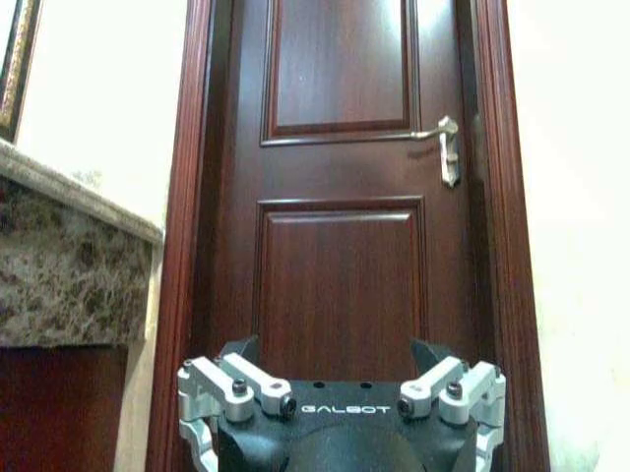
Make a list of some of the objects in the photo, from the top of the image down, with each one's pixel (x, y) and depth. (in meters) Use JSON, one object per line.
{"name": "gold picture frame", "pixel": [15, 67], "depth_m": 0.791}
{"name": "silver door handle", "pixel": [446, 130], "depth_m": 0.870}
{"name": "brown wooden door", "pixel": [341, 241], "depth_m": 0.868}
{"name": "marble counter", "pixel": [69, 275], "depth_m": 0.572}

